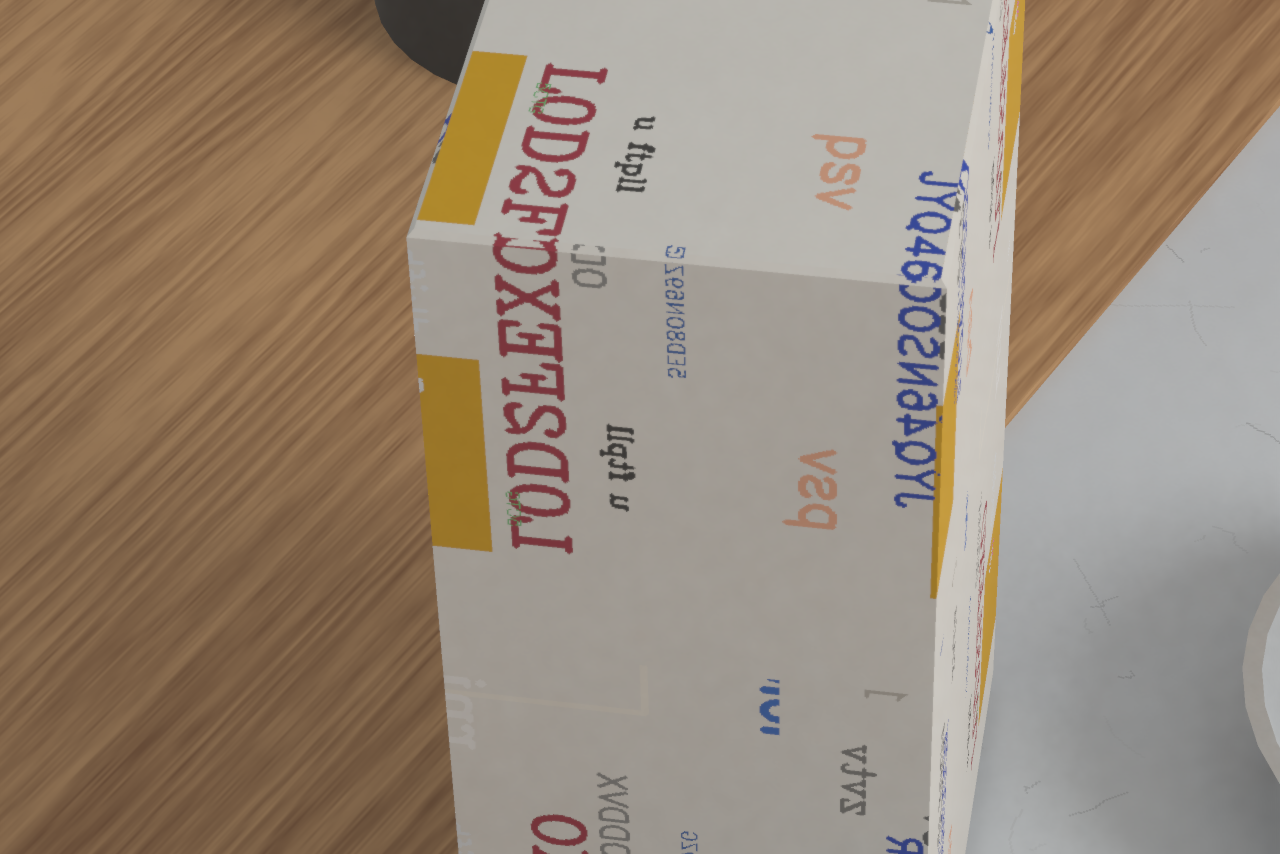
The camera sees the surface at (x=504, y=569) at a depth of five hundred twenty-five millimetres.
The z-distance from the camera to the surface at (x=1148, y=335) is seven hundred twenty-seven millimetres.
The surface at (x=667, y=795) has a depth from the camera of five hundred forty-nine millimetres.
The depth at the surface at (x=429, y=556) is six hundred eighty-eight millimetres.
The range from the camera to the surface at (x=1263, y=742) is six hundred twenty-four millimetres.
The image puts the surface at (x=942, y=849) at a depth of five hundred seventy-eight millimetres.
Relative to the camera, the surface at (x=672, y=503) sits at a depth of five hundred eleven millimetres.
